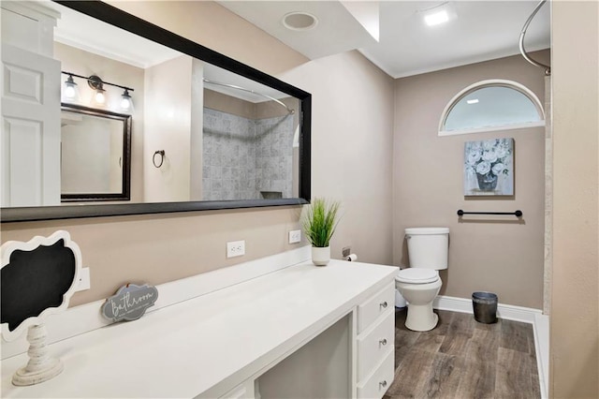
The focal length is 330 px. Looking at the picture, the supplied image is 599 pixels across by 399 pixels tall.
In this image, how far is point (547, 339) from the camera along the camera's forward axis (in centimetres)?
269

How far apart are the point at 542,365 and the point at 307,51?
8.85ft

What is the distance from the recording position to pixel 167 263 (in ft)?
4.59

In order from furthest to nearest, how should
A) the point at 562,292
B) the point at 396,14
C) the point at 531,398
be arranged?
the point at 396,14 > the point at 531,398 > the point at 562,292

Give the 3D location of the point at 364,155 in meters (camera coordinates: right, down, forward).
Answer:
(0.61, -0.42, 3.14)

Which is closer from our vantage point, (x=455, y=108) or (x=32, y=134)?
(x=32, y=134)

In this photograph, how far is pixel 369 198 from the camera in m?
3.23

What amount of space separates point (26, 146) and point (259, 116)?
115 centimetres

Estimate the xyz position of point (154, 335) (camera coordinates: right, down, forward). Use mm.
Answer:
(-476, 448, 1095)

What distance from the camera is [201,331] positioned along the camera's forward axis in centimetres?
113

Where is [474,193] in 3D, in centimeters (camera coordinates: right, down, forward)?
(180, -6, 341)

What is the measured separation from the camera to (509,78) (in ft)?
10.6

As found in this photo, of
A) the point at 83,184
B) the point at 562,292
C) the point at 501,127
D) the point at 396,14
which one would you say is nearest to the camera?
the point at 83,184

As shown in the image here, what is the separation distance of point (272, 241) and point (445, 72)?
2822mm

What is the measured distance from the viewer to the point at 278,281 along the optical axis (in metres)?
1.76

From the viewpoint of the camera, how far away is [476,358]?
2.49 metres

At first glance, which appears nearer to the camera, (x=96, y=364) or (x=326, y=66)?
(x=96, y=364)

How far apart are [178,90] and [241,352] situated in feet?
3.65

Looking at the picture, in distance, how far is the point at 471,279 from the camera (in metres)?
3.46

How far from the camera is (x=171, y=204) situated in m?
1.41

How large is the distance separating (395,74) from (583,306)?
9.78 ft

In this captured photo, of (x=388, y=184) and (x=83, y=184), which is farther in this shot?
(x=388, y=184)

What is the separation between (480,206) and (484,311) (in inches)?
40.3
